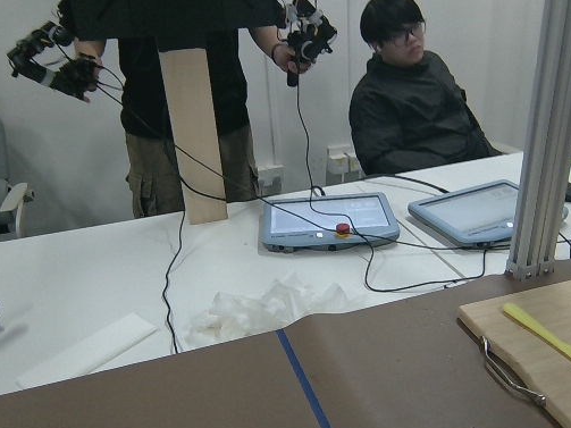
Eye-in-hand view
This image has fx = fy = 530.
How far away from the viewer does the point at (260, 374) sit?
The depth is 637 millimetres.
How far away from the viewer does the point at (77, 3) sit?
The depth is 1037 millimetres.
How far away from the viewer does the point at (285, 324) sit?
The depth is 811 millimetres.
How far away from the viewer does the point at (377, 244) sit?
The depth is 1106 millimetres.
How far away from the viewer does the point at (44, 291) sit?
The depth is 1044 millimetres.
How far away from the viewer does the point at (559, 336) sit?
The depth is 633 millimetres.
